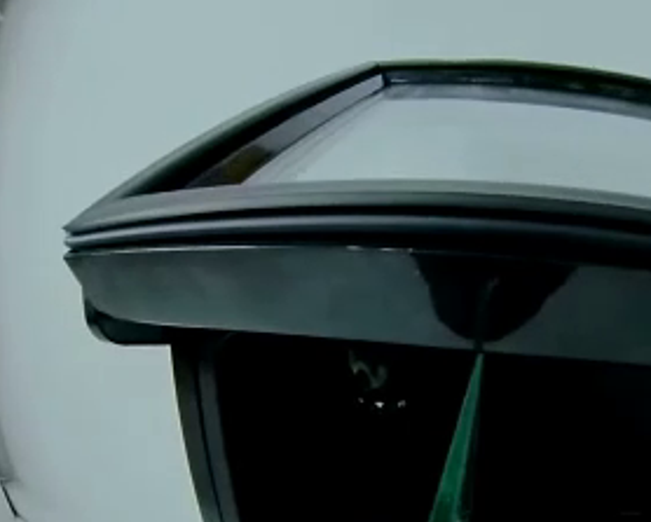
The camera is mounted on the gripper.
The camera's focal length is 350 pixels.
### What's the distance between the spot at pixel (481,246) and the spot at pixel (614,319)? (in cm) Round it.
4 centimetres

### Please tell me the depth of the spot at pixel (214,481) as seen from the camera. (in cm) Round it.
19 centimetres

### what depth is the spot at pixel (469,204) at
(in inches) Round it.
3 inches

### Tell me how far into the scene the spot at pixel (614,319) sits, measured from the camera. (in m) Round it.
0.08 metres

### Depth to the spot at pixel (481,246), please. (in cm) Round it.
9 centimetres

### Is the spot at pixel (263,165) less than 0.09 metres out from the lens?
no

